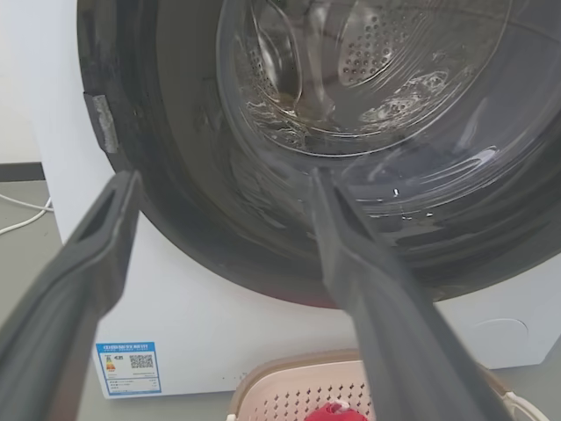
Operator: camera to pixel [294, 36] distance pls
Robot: 14.2 inches.
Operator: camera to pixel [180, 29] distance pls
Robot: 11.3 inches.
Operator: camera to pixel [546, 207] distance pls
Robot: 16.9 inches.
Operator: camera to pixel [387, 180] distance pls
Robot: 17.5 inches.
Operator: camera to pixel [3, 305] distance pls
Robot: 28.9 inches.
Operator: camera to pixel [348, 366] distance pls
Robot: 21.2 inches.
